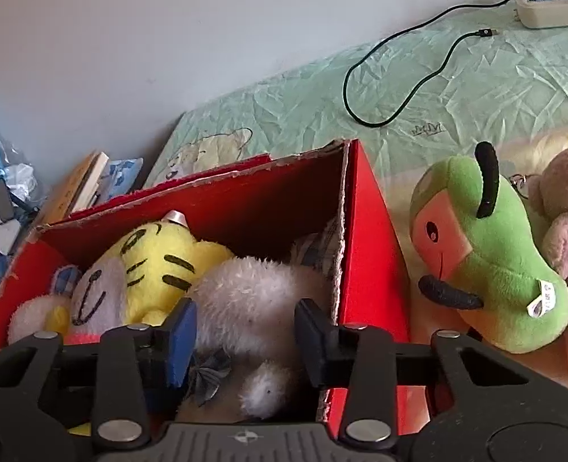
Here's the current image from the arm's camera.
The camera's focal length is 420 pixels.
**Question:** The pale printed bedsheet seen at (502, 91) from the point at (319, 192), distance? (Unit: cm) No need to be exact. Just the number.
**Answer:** 27

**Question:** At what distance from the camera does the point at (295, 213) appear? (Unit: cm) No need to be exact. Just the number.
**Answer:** 25

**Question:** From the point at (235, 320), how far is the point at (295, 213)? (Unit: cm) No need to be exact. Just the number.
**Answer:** 10

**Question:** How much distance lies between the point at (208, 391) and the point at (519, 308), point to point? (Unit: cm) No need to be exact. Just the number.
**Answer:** 15

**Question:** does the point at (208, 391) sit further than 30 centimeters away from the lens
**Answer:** no

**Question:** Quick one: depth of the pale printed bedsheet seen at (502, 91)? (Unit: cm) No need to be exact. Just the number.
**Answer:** 37

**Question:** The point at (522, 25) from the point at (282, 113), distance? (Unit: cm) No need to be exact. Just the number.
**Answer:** 34

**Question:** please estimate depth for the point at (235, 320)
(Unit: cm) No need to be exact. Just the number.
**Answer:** 17

